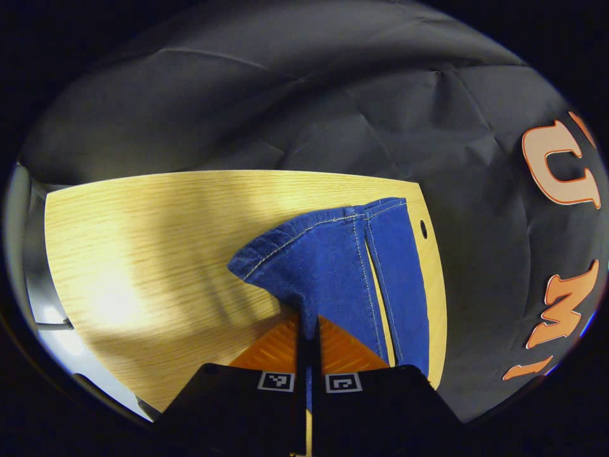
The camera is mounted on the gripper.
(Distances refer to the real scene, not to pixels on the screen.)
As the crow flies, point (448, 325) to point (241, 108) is 108.3 centimetres.
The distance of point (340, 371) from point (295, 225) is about 13.3 centimetres.
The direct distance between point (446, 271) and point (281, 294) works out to 68.2 centimetres.
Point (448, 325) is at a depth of 56.4 centimetres.
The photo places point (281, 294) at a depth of 15.3 centimetres.
